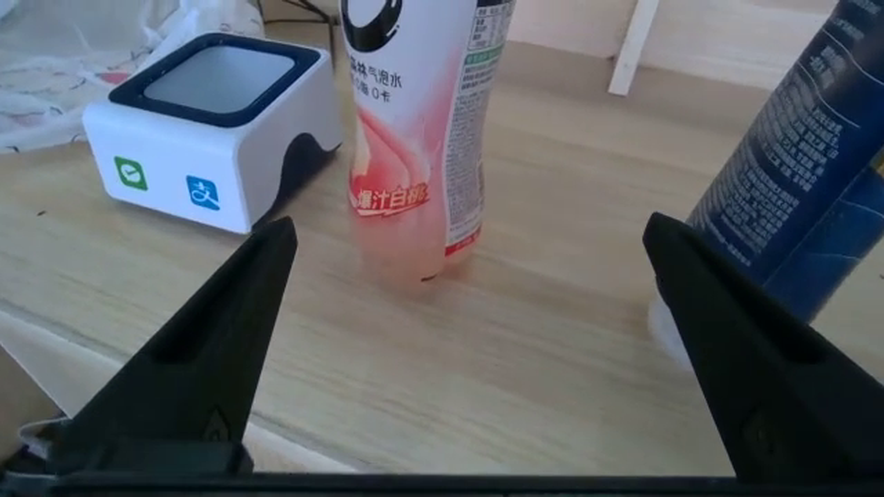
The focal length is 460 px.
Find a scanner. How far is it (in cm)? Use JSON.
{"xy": [207, 131], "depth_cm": 21.8}
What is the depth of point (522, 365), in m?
0.207
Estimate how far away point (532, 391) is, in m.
0.197
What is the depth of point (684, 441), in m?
0.186
